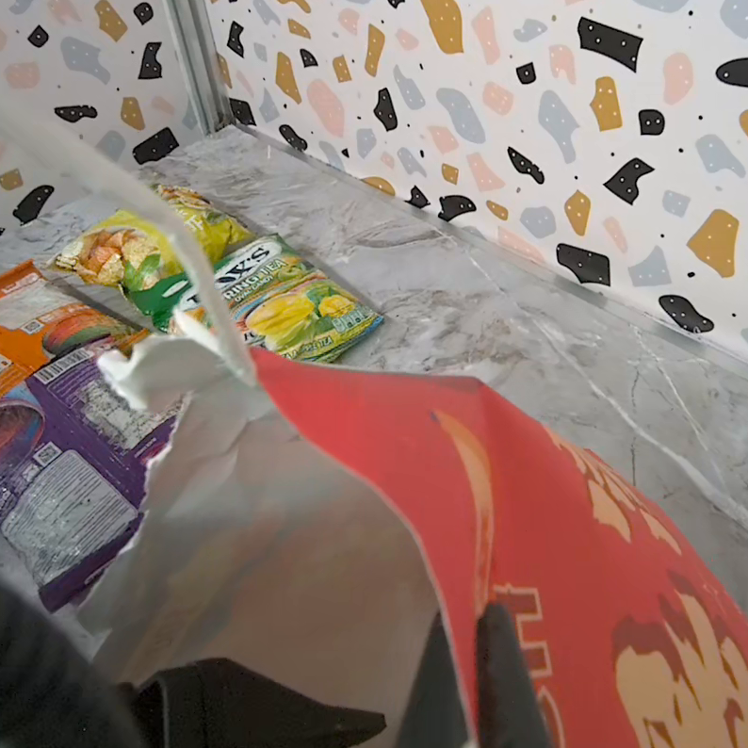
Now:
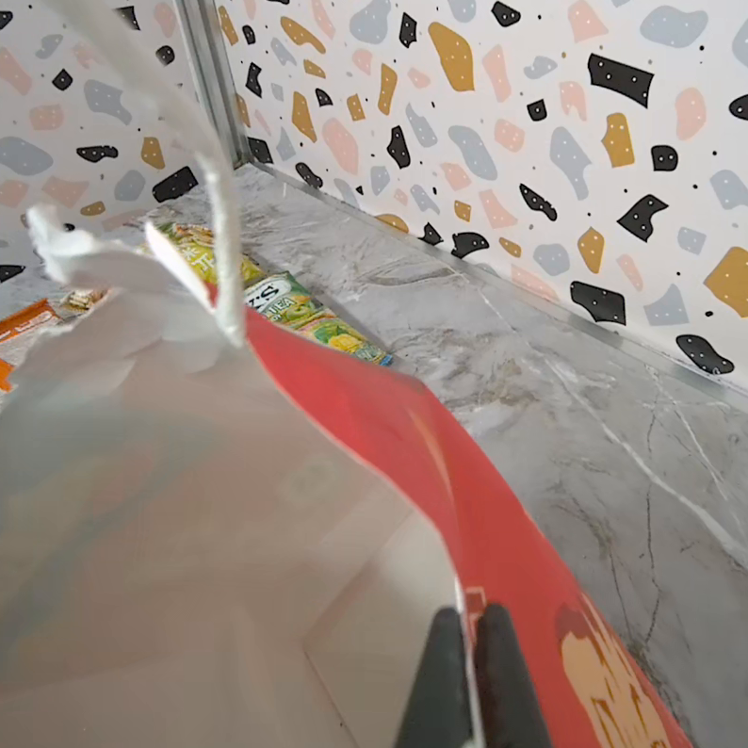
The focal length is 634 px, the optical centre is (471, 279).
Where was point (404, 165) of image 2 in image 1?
[391, 127]
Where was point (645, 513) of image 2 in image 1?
[630, 463]
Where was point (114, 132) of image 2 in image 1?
[92, 91]
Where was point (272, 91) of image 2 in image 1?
[255, 51]
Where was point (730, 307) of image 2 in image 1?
[711, 268]
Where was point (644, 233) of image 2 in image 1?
[630, 196]
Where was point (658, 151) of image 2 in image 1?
[646, 115]
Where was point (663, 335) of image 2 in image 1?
[646, 296]
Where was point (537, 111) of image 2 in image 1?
[526, 74]
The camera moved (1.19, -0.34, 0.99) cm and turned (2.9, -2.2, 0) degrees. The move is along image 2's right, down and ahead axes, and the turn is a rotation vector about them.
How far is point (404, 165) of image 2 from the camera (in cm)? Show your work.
In image 1: (391, 127)
Lens distortion: small, but non-square pixels can throw off triangulation
Depth by eye ≈ 65.4 cm
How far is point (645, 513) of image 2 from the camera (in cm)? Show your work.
In image 1: (630, 463)
Lens distortion: small, but non-square pixels can throw off triangulation
Depth by eye ≈ 41.5 cm
